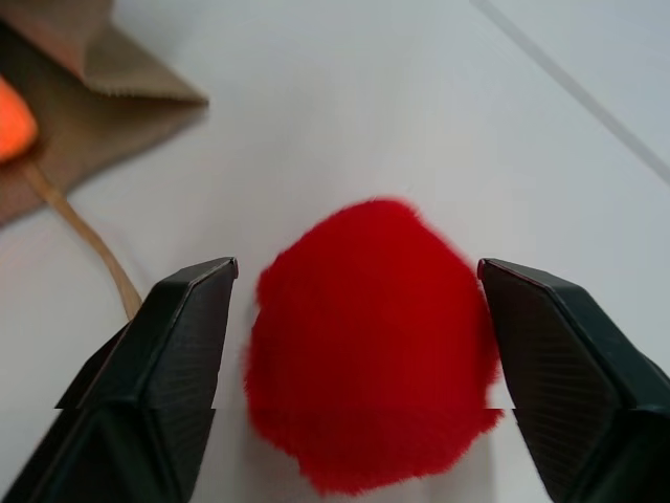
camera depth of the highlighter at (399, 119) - No highlighter in view.
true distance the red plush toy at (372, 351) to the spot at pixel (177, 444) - 3.8 cm.
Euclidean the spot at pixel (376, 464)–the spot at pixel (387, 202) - 6.1 cm.
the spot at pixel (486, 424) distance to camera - 8.9 cm.
